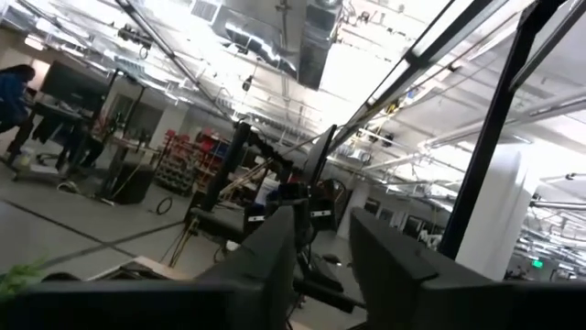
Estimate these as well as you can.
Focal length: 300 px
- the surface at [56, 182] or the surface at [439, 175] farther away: The surface at [439, 175].
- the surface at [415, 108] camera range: 4.16m.
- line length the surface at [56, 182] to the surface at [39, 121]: 0.81m.
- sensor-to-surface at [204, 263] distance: 3.03m.
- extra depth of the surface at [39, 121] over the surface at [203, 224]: 2.58m.
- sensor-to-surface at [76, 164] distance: 4.01m.
